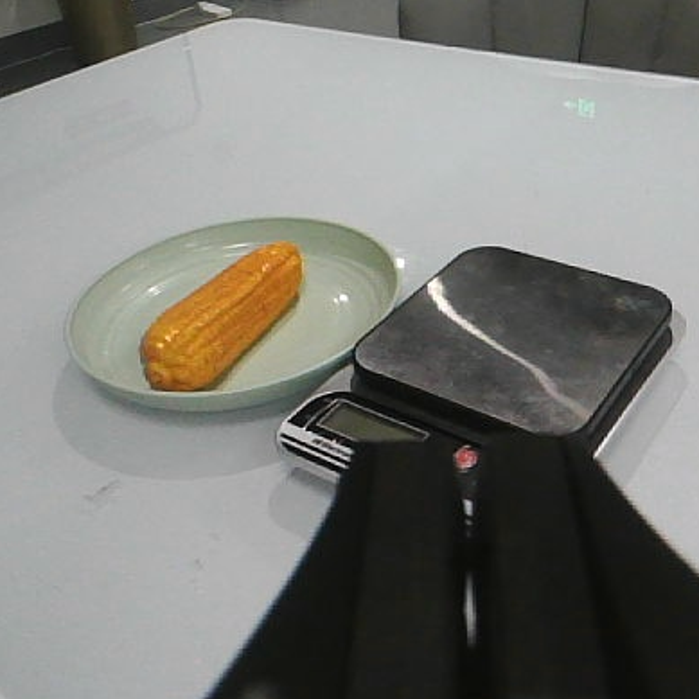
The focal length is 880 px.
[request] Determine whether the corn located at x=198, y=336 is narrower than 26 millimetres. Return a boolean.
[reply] False
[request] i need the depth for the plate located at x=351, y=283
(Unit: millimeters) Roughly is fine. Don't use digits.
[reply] Five hundred eighty-five millimetres
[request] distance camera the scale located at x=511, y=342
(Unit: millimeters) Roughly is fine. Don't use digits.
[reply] Four hundred sixty-six millimetres
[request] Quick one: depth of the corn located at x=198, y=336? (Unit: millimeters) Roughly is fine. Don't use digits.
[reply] Four hundred eighty-three millimetres
